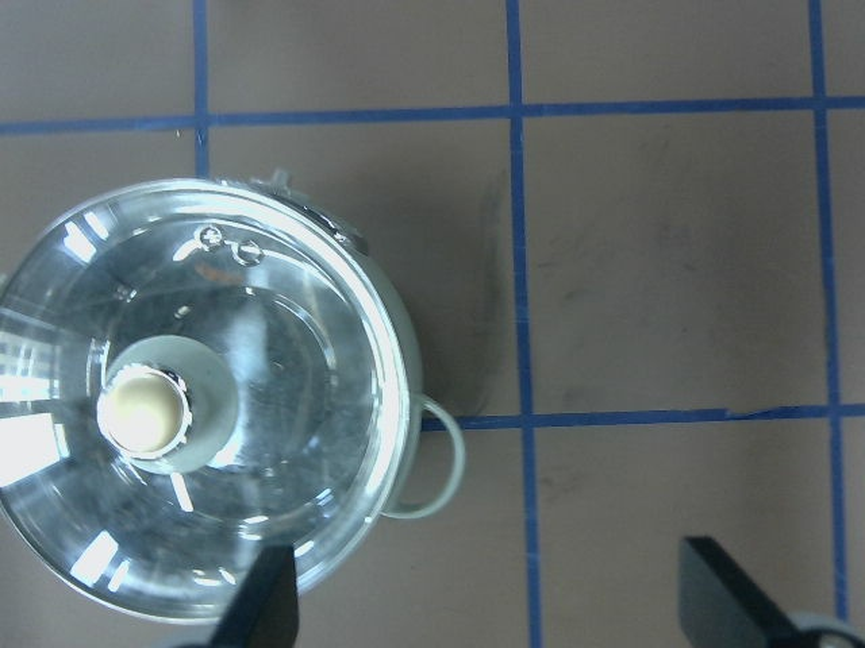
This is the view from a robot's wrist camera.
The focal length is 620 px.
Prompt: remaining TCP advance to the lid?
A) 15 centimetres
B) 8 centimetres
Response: A

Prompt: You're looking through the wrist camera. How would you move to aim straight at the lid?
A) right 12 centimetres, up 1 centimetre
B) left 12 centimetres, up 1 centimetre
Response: B

